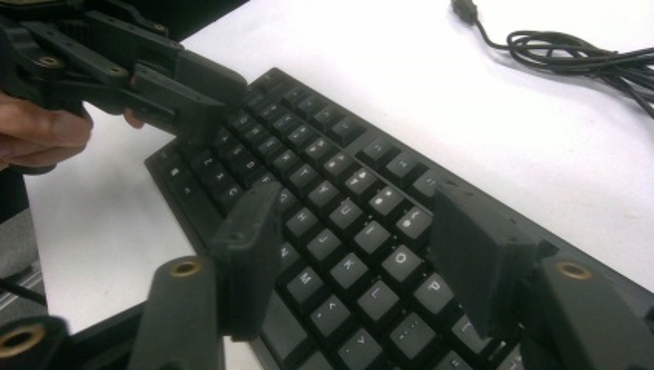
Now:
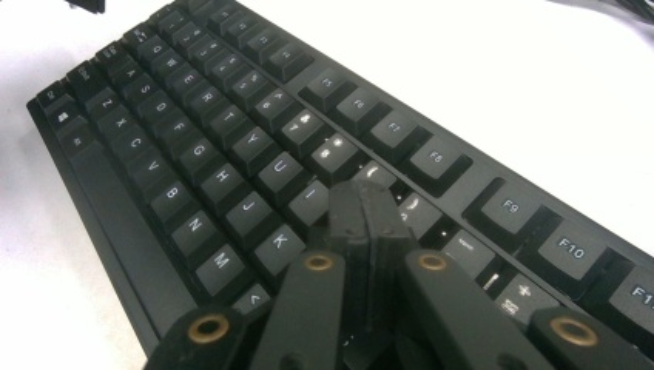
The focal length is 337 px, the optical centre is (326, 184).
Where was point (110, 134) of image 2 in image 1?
[212, 185]
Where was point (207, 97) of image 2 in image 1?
[285, 158]
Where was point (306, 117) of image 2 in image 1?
[363, 174]
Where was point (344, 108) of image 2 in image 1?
[392, 167]
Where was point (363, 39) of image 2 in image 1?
[401, 110]
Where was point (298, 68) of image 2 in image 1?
[354, 136]
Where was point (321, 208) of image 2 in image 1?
[378, 241]
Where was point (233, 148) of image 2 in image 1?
[308, 196]
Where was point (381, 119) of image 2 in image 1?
[420, 176]
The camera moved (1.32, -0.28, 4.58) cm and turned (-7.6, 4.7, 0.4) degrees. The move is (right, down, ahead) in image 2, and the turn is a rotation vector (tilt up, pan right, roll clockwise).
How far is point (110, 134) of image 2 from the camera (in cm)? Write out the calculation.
Match in image 1: (212, 185)
Lens distortion: small
With the camera's turn undone = (212, 185) rotated by (7.6, -4.7, -0.4) degrees = (179, 140)
Disparity in x = 179 - 110 = 69 px
Pixels from centre = 179 - 326 = -147 px
Depth = (focal length · move right - pixels from centre · move ahead) / disparity = (337 · 1.32 - (-147) · 4.58) / 69 = (444.84 - (-673.26)) / 69 = 1118.1 / 69 = 16.2 cm
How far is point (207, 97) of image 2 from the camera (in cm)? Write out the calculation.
Match in image 1: (285, 158)
Lens distortion: small
With the camera's turn undone = (285, 158) rotated by (7.6, -4.7, -0.4) degrees = (255, 112)
Disparity in x = 255 - 207 = 48 px
Pixels from centre = 255 - 326 = -71 px
Depth = (focal length · move right - pixels from centre · move ahead) / disparity = (337 · 1.32 - (-71) · 4.58) / 48 = (444.84 - (-325.18)) / 48 = 770.02 / 48 = 16.0 cm
